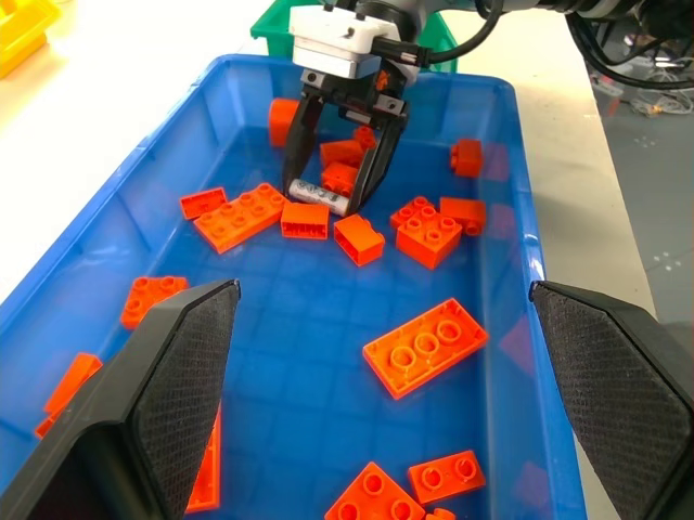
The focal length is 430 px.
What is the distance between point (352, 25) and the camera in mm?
218

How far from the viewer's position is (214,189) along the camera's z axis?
0.312 m

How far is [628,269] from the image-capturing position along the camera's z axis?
0.916ft

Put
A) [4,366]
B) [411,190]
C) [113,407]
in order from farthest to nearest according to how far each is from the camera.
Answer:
[411,190] → [4,366] → [113,407]

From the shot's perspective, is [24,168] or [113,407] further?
[24,168]

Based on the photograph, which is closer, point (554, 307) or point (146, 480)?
point (146, 480)

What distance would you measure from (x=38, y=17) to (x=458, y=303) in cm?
54.6

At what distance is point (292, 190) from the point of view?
0.295 m

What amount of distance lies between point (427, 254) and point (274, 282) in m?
0.094

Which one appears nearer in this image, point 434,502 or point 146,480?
point 146,480

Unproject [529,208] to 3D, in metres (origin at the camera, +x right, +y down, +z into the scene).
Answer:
(0.097, -0.029, 0.224)

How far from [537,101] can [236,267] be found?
0.347m

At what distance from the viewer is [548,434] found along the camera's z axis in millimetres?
149

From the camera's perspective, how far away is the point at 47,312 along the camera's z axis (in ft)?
0.627

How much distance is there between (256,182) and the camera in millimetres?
318

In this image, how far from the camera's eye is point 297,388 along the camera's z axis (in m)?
0.217

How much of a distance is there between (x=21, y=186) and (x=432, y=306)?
1.054 feet

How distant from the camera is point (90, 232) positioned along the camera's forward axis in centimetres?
21.3

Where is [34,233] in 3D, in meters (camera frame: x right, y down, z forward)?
(-0.212, -0.021, 0.286)

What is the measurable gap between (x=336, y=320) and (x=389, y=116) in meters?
0.134

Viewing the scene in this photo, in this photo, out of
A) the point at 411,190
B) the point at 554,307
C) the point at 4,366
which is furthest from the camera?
the point at 411,190

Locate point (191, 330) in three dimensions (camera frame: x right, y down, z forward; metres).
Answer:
(-0.027, 0.012, 0.074)

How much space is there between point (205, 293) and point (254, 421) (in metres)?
0.142
